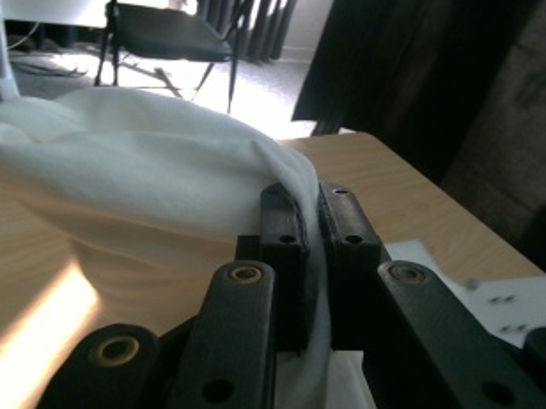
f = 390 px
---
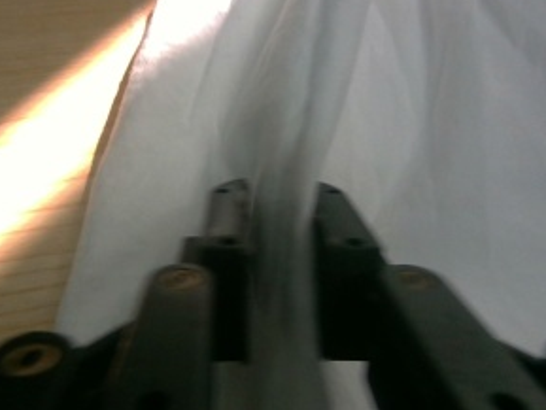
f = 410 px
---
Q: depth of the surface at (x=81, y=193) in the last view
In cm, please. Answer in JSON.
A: {"answer_cm": 14}
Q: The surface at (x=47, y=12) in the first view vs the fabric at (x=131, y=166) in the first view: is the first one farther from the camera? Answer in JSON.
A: {"answer": true}
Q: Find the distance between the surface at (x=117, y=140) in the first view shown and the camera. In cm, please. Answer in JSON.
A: {"answer_cm": 13}
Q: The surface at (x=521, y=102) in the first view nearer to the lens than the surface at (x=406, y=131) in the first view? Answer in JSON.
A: {"answer": true}
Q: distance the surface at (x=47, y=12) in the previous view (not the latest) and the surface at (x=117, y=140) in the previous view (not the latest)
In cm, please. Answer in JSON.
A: {"answer_cm": 178}
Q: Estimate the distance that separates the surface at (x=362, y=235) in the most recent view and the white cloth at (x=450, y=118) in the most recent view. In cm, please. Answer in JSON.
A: {"answer_cm": 12}
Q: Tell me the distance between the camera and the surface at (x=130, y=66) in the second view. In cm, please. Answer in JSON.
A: {"answer_cm": 17}
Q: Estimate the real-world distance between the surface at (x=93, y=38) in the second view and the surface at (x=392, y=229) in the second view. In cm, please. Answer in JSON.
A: {"answer_cm": 15}
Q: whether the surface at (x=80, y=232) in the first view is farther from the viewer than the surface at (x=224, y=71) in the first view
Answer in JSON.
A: {"answer": false}
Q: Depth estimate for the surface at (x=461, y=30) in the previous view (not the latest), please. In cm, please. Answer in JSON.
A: {"answer_cm": 133}
